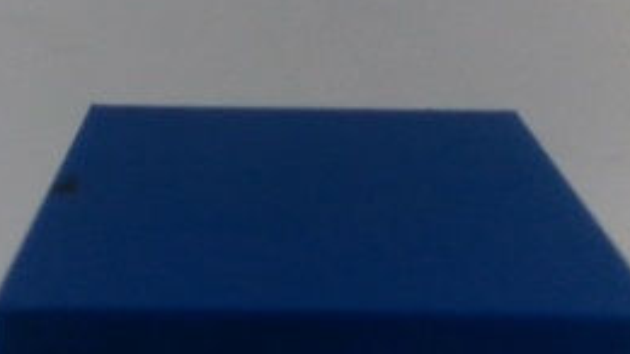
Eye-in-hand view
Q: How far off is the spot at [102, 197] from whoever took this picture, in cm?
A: 11.4 centimetres, roughly.
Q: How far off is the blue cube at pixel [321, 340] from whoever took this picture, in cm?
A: 8.9 centimetres, roughly.
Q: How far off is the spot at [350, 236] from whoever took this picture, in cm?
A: 10.6 centimetres, roughly.
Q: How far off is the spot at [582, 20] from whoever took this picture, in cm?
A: 28.0 centimetres, roughly.
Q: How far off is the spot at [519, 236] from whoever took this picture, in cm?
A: 11.0 centimetres, roughly.
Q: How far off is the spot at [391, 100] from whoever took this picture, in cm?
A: 28.3 centimetres, roughly.
